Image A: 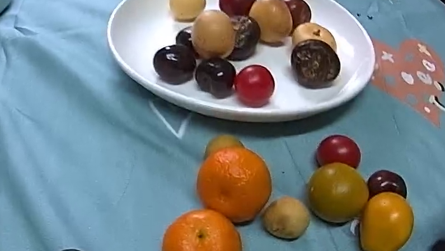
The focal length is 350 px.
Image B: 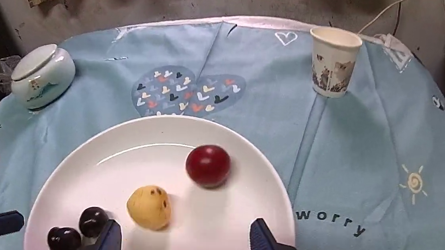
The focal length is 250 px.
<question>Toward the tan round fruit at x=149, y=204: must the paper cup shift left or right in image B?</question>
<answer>Left.</answer>
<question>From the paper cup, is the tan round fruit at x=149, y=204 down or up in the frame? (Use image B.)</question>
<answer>Down.</answer>
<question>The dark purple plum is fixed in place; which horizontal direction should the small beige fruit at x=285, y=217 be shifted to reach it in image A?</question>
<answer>Right.</answer>
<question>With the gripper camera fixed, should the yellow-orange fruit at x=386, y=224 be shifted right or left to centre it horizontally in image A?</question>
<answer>Left.</answer>
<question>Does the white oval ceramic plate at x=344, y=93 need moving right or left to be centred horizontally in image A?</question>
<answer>Left.</answer>
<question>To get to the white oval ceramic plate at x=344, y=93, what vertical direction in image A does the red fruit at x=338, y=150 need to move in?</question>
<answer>Up.</answer>
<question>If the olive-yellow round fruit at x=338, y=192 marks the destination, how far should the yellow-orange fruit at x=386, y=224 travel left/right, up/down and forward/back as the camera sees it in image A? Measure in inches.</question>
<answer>Left: 1.0 inches, up: 0.8 inches, forward: 0.7 inches.</answer>
